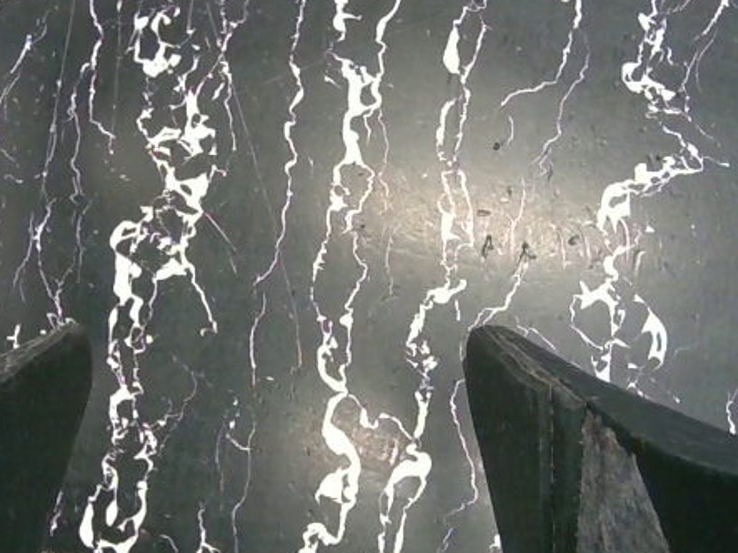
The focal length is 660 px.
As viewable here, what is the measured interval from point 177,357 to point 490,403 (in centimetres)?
29.5

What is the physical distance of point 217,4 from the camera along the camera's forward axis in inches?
15.54

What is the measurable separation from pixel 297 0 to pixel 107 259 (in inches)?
7.77

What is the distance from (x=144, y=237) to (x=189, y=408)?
109mm

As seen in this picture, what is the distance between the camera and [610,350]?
1.219 feet

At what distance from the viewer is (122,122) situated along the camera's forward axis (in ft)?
1.308

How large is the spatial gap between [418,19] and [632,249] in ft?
0.585

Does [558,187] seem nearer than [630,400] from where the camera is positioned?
No

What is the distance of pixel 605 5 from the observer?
0.375 metres

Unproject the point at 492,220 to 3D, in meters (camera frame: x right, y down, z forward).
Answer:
(0.069, -0.032, 0.378)

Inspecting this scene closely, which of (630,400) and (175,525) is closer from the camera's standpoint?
(630,400)

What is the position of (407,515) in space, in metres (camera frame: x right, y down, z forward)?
(0.021, 0.137, 0.380)

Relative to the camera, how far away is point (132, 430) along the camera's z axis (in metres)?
0.395

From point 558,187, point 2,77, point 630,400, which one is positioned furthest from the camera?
point 2,77

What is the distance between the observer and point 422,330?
38.1 cm

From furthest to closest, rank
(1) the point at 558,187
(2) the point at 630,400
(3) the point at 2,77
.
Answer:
1. (3) the point at 2,77
2. (1) the point at 558,187
3. (2) the point at 630,400

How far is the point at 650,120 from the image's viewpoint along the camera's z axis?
37.2cm

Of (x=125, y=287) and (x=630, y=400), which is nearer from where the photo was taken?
(x=630, y=400)

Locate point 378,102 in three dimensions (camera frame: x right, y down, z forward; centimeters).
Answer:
(0.5, -10.2, 38.5)

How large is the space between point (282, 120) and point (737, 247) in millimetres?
262

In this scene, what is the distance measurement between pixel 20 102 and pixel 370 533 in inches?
13.68

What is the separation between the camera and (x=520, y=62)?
378 millimetres

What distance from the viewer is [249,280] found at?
0.390m
